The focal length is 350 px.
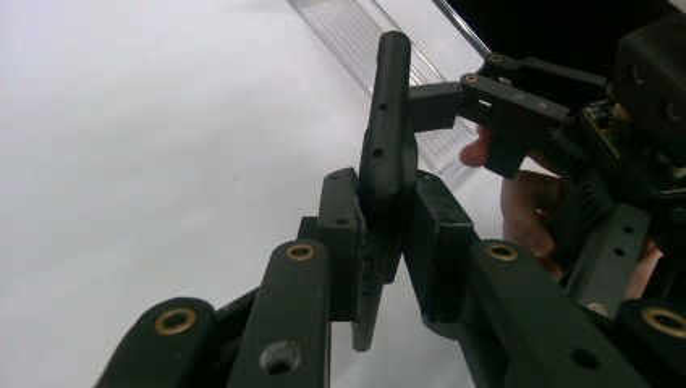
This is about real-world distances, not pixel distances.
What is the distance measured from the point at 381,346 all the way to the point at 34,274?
212 mm

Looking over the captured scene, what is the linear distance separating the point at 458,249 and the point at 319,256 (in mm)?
30

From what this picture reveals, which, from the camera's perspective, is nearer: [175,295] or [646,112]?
[646,112]

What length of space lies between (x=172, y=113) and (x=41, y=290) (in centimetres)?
13.7

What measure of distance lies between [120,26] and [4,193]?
0.499ft

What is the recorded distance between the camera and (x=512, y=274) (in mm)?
62

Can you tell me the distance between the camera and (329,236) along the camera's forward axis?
7.7 cm

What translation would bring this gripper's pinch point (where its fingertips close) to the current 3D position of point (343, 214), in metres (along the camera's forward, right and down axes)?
(-0.031, -0.010, 0.003)

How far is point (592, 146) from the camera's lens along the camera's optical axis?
149mm

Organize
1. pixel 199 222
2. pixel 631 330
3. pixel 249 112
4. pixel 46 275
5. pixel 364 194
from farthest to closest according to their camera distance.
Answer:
pixel 249 112 → pixel 199 222 → pixel 46 275 → pixel 364 194 → pixel 631 330

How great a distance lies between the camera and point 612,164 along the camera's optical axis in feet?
0.464

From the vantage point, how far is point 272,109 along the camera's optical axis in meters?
0.299

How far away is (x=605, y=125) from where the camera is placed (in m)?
0.151

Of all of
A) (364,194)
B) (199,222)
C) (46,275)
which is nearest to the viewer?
(364,194)

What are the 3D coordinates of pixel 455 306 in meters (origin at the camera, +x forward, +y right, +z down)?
(0.081, 0.026, 0.026)

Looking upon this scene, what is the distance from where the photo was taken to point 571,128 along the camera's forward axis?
15.9 cm

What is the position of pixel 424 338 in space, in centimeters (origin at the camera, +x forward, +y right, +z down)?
(26.7, 6.2, 11.0)

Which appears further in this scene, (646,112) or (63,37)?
(63,37)

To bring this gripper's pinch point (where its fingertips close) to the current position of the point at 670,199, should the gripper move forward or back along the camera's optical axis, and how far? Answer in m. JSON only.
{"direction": "forward", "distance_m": 0.018}

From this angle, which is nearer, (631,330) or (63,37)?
(631,330)

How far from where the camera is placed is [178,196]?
0.236 m

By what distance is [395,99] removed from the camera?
113 millimetres

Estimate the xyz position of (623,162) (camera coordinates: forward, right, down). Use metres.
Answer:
(0.138, 0.111, -0.013)

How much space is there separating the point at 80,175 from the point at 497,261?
0.245m

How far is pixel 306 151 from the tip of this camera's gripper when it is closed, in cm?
19.2

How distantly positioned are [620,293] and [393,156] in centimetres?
8.1

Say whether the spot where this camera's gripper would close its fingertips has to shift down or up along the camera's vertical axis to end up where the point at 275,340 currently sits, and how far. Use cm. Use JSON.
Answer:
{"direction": "down", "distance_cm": 1.9}
